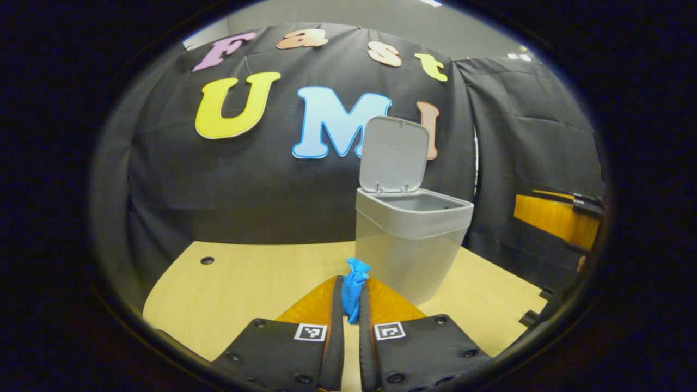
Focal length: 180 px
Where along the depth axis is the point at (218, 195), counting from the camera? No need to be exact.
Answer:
About 56 cm
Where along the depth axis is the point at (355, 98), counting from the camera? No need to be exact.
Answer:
About 63 cm
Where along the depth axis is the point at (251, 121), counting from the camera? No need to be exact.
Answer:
About 54 cm
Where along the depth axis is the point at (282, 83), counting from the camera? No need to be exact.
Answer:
About 52 cm
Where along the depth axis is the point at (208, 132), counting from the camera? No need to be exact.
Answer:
About 48 cm
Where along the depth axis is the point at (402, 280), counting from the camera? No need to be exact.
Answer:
About 31 cm
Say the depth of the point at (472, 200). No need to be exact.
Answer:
About 92 cm
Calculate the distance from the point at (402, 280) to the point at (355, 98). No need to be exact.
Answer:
About 76 cm
